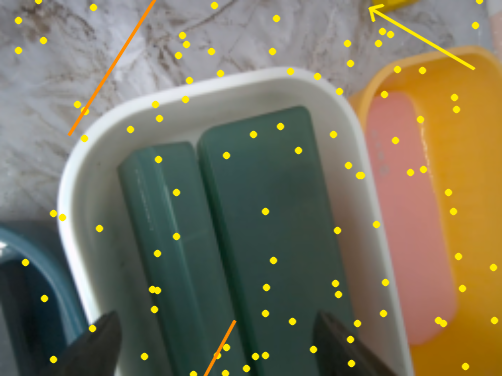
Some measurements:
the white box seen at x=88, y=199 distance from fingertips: 8.0 cm.
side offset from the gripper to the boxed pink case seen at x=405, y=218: Right: 16.7 cm.
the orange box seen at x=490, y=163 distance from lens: 20.4 cm.
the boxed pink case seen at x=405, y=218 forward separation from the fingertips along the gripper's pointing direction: 11.9 cm.
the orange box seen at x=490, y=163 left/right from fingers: Right: 23.3 cm.
